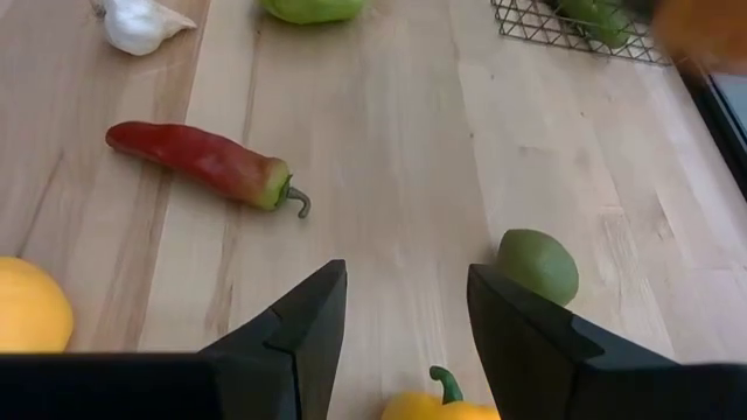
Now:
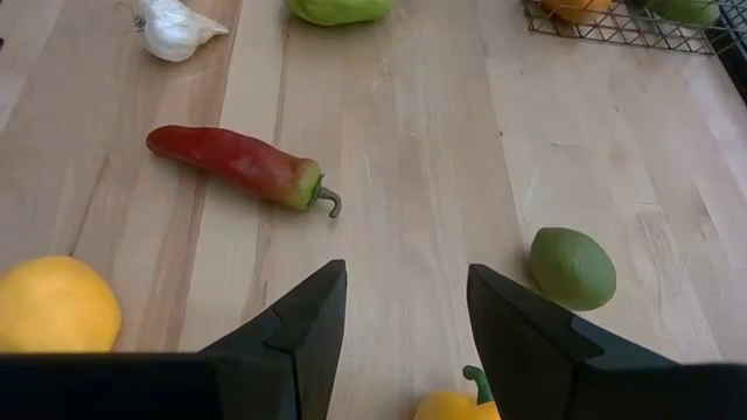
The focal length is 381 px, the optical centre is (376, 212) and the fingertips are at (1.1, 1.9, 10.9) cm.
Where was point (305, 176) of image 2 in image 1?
[273, 176]
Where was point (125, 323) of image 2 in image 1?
[78, 327]
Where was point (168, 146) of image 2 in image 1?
[130, 142]
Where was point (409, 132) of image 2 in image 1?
[380, 133]
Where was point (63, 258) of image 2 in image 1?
[10, 259]
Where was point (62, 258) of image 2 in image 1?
[9, 259]
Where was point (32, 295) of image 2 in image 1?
out of view
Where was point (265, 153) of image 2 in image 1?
[232, 152]
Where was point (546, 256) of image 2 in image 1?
[514, 256]
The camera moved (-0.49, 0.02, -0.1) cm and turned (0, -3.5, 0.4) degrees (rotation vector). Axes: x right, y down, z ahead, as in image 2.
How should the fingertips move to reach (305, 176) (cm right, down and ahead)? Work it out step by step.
Same point in image 1: (273, 176)
Lens distortion: small
With the camera's turn undone = (273, 176) rotated by (0, 3.5, -0.4) degrees = (297, 177)
Disparity in x = 297 - 305 = -8 px, too small to triangulate
Depth ≈ 24.8 cm
Right of the camera = (x - centre x) · depth / focal length = (305 - 376) · 24.8 / 381 = -4.6 cm
Down from the camera = (y - centre y) · depth / focal length = (176 - 212) · 24.8 / 381 = -2.3 cm
Offset = (right, down, depth) - fingertips = (-4.6, -2.3, 24.8) - (1.1, 1.9, 10.9) = (-5.7, -4.2, 13.9) cm
Would closing now pinch that exact spot? no
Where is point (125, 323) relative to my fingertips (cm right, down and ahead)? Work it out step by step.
Same point in image 1: (78, 327)
Lens distortion: small
With the camera's turn undone = (78, 327) rotated by (0, 3.5, -0.4) degrees = (115, 324)
Disparity in x = 115 - 125 = -10 px
Pixels from centre = 115 - 376 = -261 px
Depth = (focal length · move right - pixels from centre · move ahead) / disparity = (381 · (-0.49) - (-261) · (-0.1)) / (-10) = (-186.69 - 26.1) / (-10) = -212.79 / (-10) = 21.3 cm
Right of the camera ≈ -14.3 cm
Down from the camera ≈ 6.3 cm
Offset = (right, down, depth) - fingertips = (-14.3, 6.3, 21.3) - (1.1, 1.9, 10.9) = (-15.4, 4.4, 10.4) cm
Would closing now pinch that exact spot? no
